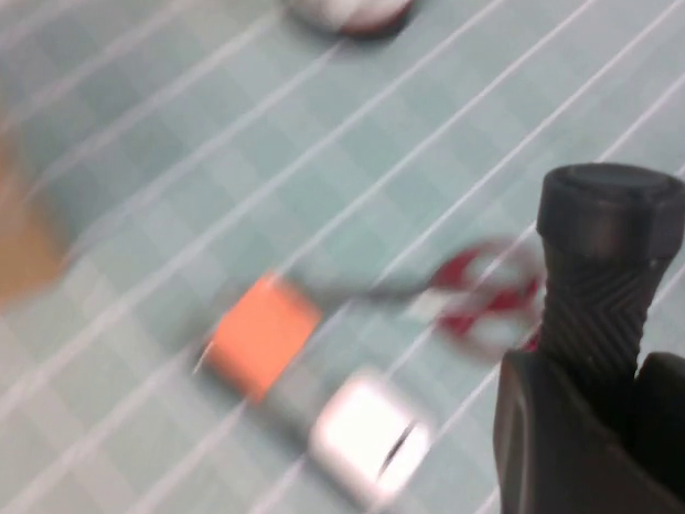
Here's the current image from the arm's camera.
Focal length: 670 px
Along the camera's viewing axis, the spot at (312, 114) is 414 mm out.
Seen from the camera, the spot at (75, 402) lies at a depth of 335 mm.
In the real scene, the spot at (320, 138) and the spot at (75, 402) are separated by 202 mm, point to point.
The Euclidean distance from the spot at (312, 114) to the spot at (463, 275) measures 135 mm.
In this image, the depth of the spot at (234, 63) is roughly 420 mm.
